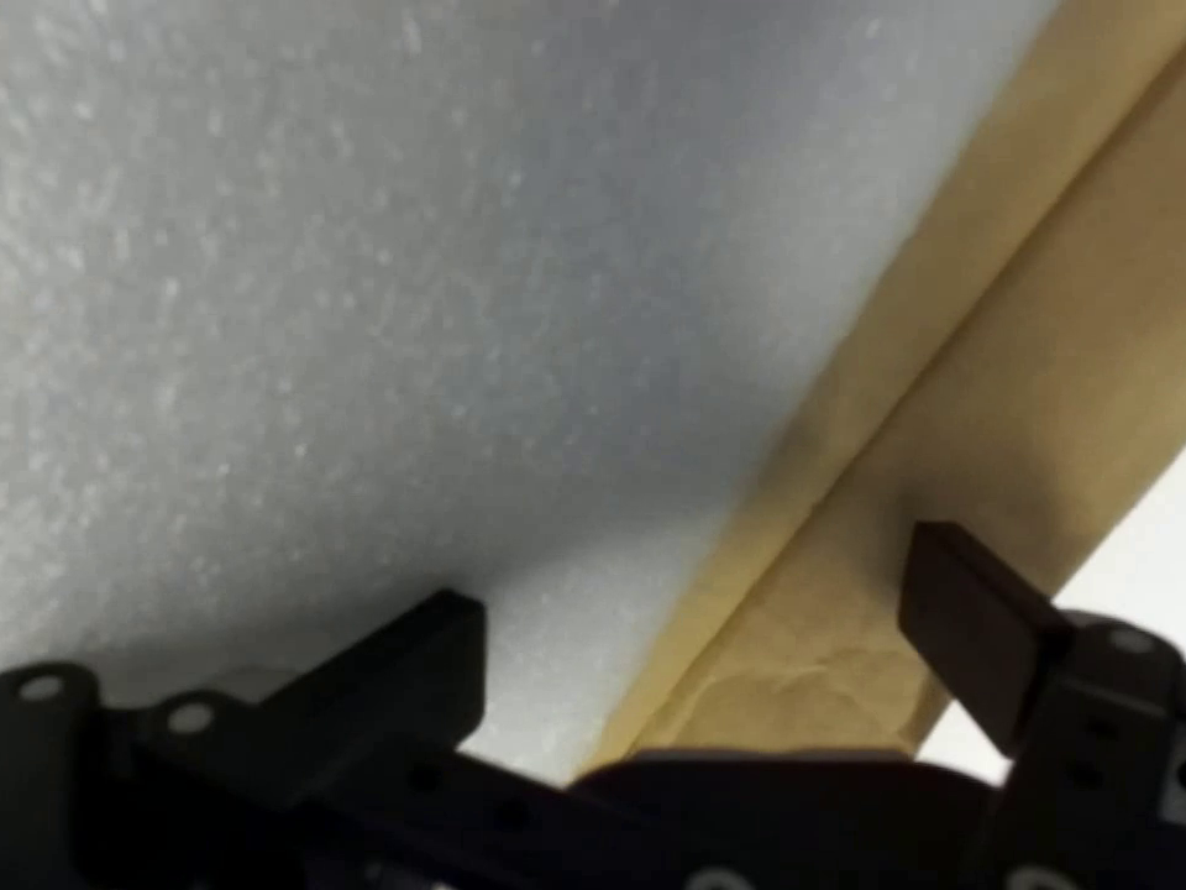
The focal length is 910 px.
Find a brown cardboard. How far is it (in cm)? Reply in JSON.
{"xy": [1026, 370], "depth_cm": 15.2}
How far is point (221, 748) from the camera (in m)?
0.10
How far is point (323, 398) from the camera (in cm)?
11.2
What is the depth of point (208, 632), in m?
0.12
